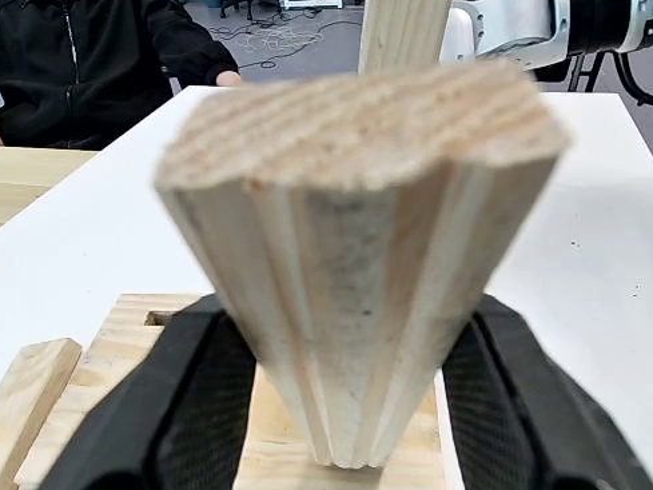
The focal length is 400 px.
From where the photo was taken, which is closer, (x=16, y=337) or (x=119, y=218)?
(x=16, y=337)

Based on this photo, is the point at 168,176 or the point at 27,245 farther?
the point at 27,245

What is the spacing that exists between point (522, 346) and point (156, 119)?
0.632m

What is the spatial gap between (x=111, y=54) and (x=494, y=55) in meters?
0.978

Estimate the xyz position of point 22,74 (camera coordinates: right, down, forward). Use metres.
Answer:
(-0.705, -0.396, 0.974)

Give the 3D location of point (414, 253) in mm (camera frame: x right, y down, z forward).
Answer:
(12, 1, 54)

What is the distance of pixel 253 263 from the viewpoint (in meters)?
0.057

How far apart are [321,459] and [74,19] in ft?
3.879

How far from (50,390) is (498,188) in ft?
1.005

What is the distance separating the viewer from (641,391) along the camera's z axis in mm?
248

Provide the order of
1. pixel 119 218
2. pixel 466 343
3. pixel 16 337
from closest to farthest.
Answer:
1. pixel 466 343
2. pixel 16 337
3. pixel 119 218

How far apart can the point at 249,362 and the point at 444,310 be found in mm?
44

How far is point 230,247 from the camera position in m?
0.056

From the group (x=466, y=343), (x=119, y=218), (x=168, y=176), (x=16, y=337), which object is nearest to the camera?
(x=168, y=176)

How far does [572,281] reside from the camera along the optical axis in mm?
319

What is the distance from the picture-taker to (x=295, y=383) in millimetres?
88

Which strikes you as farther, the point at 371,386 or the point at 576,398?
the point at 371,386

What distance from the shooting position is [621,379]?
0.254 meters

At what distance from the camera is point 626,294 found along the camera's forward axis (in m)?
0.307

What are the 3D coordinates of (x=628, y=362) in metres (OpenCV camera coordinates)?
(0.202, 0.079, 0.263)

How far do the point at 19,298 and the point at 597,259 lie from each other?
1.603 feet

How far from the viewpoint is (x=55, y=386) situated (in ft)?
0.867

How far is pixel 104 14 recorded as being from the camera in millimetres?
989
